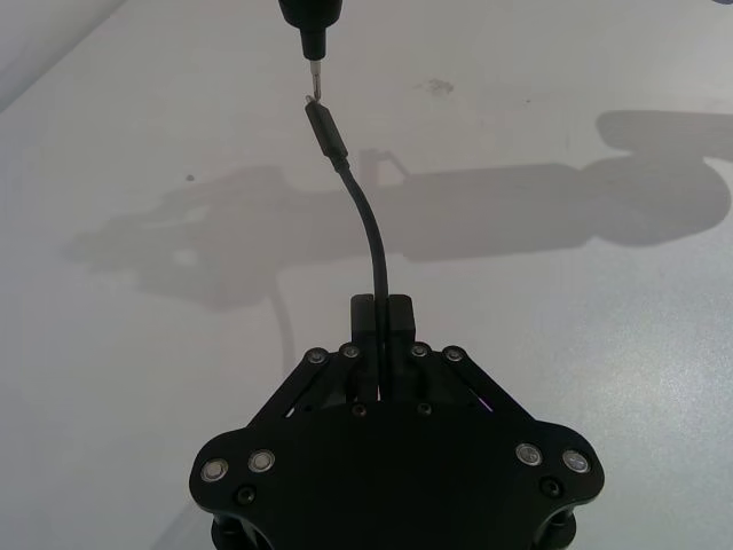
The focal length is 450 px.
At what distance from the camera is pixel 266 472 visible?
9.8cm

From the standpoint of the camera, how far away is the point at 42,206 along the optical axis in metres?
0.317

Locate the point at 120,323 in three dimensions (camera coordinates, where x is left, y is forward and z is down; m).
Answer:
(0.146, 0.268, 0.028)

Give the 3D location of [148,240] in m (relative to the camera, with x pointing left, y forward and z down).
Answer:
(0.143, 0.295, -0.024)

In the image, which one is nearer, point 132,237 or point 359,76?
point 132,237

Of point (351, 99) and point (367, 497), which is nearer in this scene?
point (367, 497)

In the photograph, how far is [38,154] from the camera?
34.8 cm

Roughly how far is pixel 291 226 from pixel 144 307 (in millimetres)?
102

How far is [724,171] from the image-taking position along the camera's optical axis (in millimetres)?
281

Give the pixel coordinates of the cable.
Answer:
(372, 235)

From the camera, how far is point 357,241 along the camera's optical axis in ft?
0.917

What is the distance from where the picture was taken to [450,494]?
92 mm

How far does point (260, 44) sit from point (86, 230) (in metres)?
0.218

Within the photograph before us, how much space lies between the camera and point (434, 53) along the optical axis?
1.186ft

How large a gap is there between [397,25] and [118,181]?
0.856 ft

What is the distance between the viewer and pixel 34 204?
32.0 centimetres

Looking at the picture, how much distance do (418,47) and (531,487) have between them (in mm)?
360

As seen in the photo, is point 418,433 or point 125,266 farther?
point 125,266
